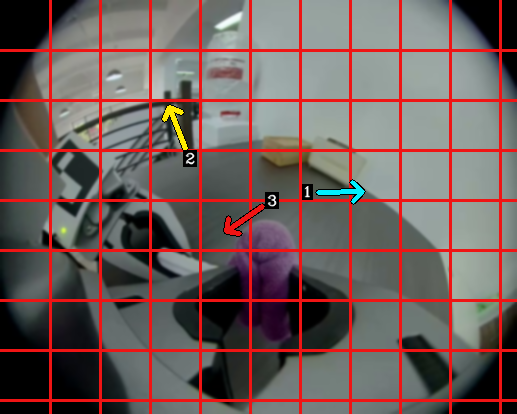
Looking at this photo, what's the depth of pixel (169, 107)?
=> ~52 inches
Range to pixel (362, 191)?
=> ~17 inches
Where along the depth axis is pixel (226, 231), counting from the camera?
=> ~8 inches
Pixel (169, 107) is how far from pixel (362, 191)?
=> ~101 inches
